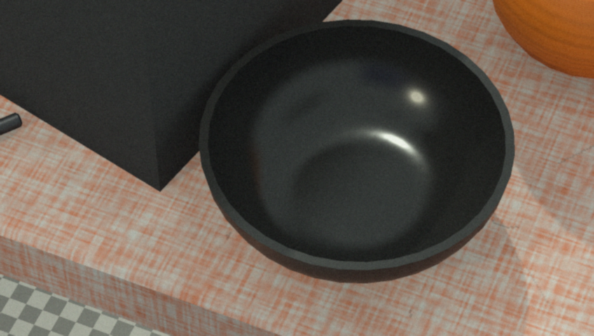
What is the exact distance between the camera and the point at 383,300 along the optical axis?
61.2 centimetres

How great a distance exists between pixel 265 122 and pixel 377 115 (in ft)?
0.131

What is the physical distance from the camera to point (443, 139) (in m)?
0.640

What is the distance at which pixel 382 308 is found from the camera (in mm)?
610

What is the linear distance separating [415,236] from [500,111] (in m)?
0.051

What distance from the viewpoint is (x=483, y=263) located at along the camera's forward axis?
620mm

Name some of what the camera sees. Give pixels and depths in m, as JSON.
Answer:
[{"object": "bowl", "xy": [356, 150], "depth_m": 0.644}]

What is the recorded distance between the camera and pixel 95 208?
2.080ft

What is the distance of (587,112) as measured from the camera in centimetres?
65.9

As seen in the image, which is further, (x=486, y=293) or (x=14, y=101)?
(x=14, y=101)

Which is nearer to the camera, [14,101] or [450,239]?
[450,239]

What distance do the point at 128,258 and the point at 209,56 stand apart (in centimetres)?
7.3

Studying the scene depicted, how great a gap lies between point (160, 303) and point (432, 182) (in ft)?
0.333

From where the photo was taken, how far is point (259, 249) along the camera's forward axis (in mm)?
590

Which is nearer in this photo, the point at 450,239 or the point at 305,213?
the point at 450,239

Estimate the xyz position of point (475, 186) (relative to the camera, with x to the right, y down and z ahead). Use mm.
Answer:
(60, 6, 622)

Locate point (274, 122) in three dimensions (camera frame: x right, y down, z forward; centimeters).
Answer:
(-0.8, -1.6, 64.3)

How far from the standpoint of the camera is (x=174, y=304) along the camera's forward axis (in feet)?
2.031
